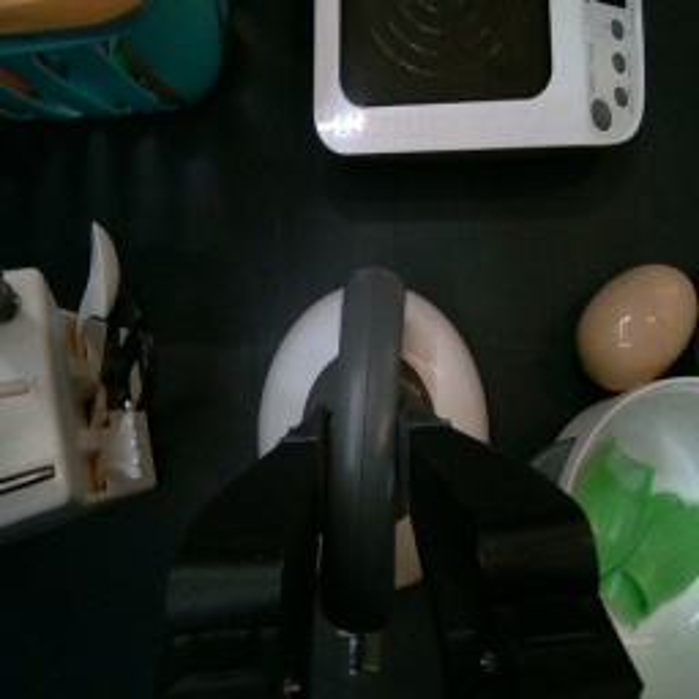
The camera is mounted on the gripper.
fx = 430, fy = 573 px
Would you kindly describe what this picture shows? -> A black gripper is at the grey handle of a rounded white object on a dark surface, with a white stove, an egg, a white container holding green pieces, a pale holder with utensils and a teal container around it.
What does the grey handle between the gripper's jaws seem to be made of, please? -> It seems to be made of plastic.
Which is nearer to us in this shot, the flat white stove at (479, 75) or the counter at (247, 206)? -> Depth-wise, of the flat white stove at (479, 75) and the counter at (247, 206), the nearer is the flat white stove.
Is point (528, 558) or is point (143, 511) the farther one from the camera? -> As for point (528, 558) and point (143, 511), the farther away is point (143, 511).
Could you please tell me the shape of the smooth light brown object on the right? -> Oval, like an egg
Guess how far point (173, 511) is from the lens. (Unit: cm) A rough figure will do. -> The range from the camera to point (173, 511) is 26 centimeters.
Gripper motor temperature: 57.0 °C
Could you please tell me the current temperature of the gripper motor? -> The gripper motor is at 57.0 °C.
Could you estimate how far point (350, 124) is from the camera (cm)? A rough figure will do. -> The camera sees point (350, 124) at a depth of 23 centimeters.
